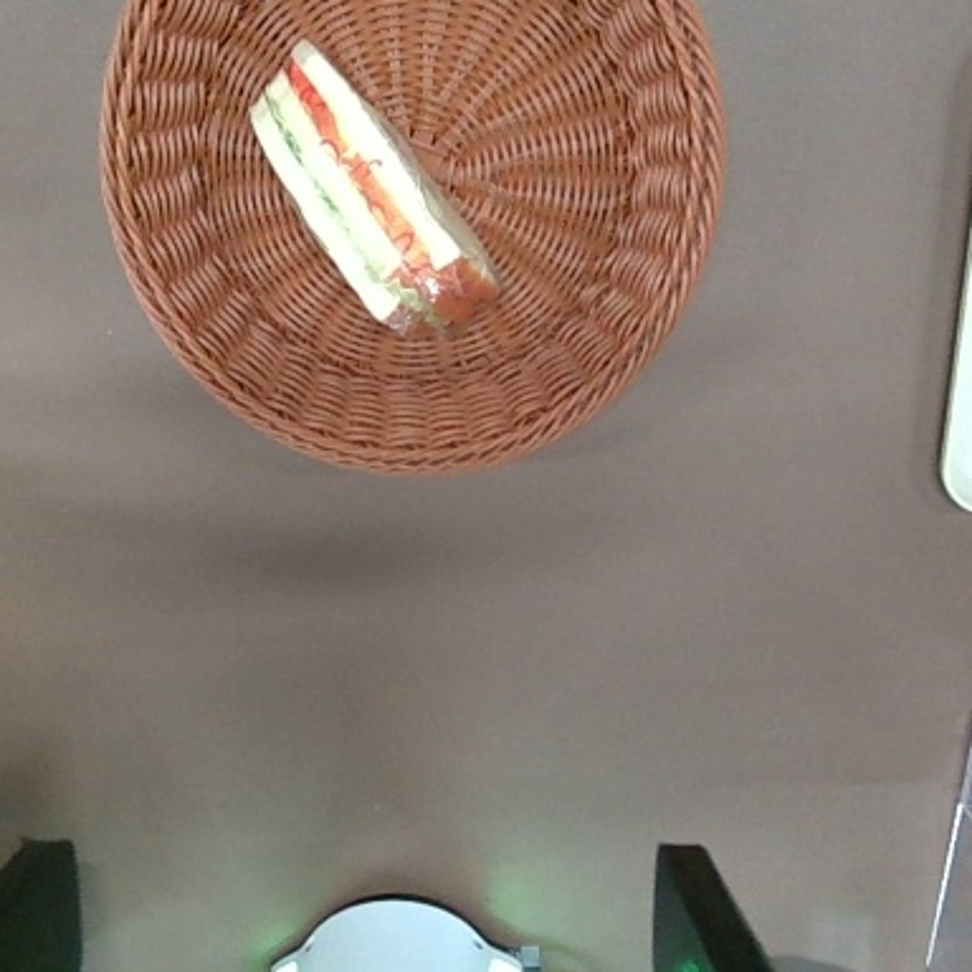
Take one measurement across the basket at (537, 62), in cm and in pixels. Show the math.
Physical size ≈ 29.0 cm
Opposite edges: (107, 198), (717, 198)
Apparent size = 717 − 107 = 610 px
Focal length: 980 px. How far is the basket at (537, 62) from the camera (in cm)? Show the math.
Depth = focal length × physical size ÷ apparent size = 980 × 29.0 ÷ 610 = 46.6 cm
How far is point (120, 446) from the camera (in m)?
0.58
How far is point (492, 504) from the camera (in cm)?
58.8
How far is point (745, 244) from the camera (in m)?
0.52
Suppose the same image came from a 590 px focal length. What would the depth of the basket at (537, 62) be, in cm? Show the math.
Depth = focal length × physical size ÷ apparent size = 590 × 29.0 ÷ 610 = 28.0 cm
